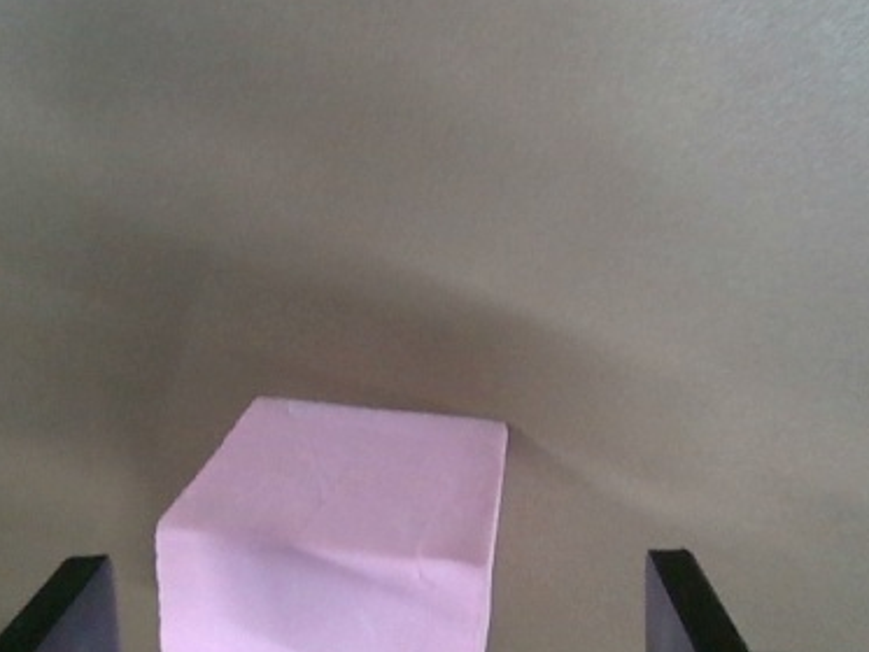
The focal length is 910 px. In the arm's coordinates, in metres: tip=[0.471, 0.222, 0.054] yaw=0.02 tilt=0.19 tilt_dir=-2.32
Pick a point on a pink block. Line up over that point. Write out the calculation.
Pink block: at (334, 618)
Where the gripper would land: (384, 564)
Gap right in the picture ~ -0.007 m
Gap up in the picture ~ -0.005 m
Picture right, in the arm's axes = (cos(yaw), sin(yaw)) = (cos(0.02), sin(0.02)) = (1.000, 0.020)
Picture up, in the arm's axes = (-sin(yaw), cos(yaw)) = (-0.020, 1.000)
Move = gap right * picture right + gap up * picture up = -0.007 * (1.000, 0.020) + (-0.005) * (-0.020, 1.000) = (-0.007, -0.005) m
New position = tip + move = (0.471, 0.222) + (-0.007, -0.005) = (0.464, 0.217) m
Length of the move = sqrt((-0.007)**2 + (-0.005)**2) = 0.009 m
Already lined up (within 0.02 m)? 0.009 < 0.02, so yes
